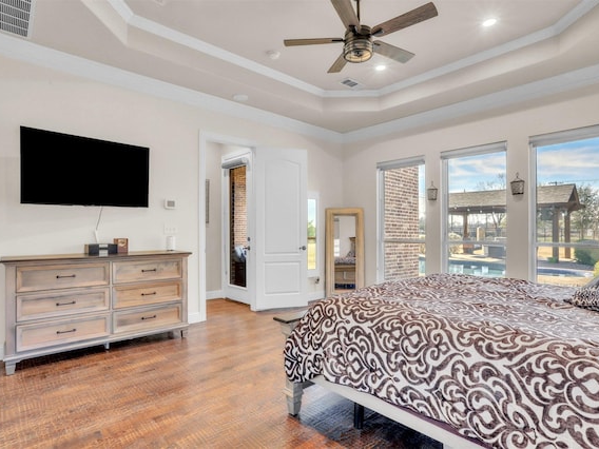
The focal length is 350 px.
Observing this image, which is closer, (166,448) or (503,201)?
(166,448)

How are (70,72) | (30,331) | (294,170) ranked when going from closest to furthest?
(30,331) < (70,72) < (294,170)

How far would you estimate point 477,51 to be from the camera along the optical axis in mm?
3883

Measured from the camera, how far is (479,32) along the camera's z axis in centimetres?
348

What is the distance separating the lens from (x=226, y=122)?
465 centimetres

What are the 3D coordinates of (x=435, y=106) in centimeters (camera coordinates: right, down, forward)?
(182, -158, 481)

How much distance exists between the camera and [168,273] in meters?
3.66

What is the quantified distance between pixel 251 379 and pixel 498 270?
3380 mm

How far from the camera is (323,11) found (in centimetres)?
311

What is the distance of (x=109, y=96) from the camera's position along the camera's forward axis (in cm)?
366

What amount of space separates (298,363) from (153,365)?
1605 millimetres

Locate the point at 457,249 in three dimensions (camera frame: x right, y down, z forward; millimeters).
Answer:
(2126, 335, 4834)

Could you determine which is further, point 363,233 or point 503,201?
point 363,233

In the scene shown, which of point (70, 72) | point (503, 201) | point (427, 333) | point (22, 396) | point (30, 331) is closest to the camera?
point (427, 333)

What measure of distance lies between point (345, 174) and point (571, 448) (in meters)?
5.25

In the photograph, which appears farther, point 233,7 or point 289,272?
point 289,272

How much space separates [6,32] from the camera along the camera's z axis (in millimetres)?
2932

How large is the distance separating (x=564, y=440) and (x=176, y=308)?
3.33 m

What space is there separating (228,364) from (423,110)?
4.09 metres

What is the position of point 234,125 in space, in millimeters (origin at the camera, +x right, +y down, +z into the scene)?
(-879, -1331, 4747)

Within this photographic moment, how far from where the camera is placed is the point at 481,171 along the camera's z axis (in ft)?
15.3

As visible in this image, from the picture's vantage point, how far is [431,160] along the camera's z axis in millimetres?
5018

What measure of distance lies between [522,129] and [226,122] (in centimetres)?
361
